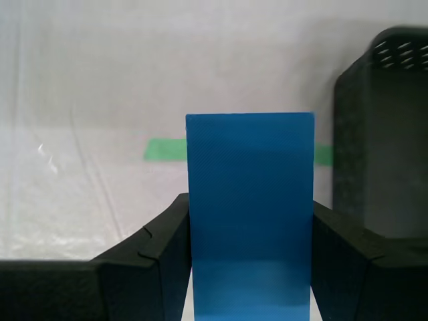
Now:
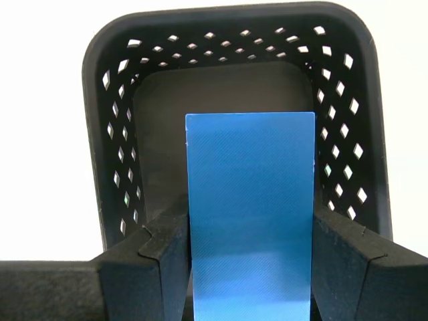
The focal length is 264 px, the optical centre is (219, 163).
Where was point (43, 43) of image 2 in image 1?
[281, 39]
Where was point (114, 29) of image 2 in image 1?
[384, 34]
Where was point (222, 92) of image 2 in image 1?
[397, 91]
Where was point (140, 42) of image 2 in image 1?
[381, 45]
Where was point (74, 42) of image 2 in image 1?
[301, 41]
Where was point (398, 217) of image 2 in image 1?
out of view
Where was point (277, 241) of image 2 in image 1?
moved
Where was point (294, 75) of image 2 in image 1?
out of view
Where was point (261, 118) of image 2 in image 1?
moved
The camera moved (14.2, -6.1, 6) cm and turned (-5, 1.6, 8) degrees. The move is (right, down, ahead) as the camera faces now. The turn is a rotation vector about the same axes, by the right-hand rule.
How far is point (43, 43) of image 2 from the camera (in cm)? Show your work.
In image 1: (281, 39)
Lens distortion: small
Without the rotation = (281, 39) rotated by (5, -1.6, -8) degrees = (256, 3)
Parallax in x = 256 - 43 = 213 px
Pixels from centre = 256 - 219 = 37 px
Depth = (focal length * move right - pixels from centre * move ahead) / parallax = (264 * 14.2 - 37 * 6) / 213 = (3748.8 - 222) / 213 = 3526.8 / 213 = 16.6 cm
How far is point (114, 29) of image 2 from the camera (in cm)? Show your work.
In image 1: (384, 34)
Lens distortion: small
Without the rotation = (384, 34) rotated by (5, -1.6, -8) degrees = (360, -16)
Parallax in x = 360 - 114 = 246 px
Pixels from centre = 360 - 219 = 141 px
Depth = (focal length * move right - pixels from centre * move ahead) / parallax = (264 * 14.2 - 141 * 6) / 246 = (3748.8 - 846) / 246 = 2902.8 / 246 = 11.8 cm
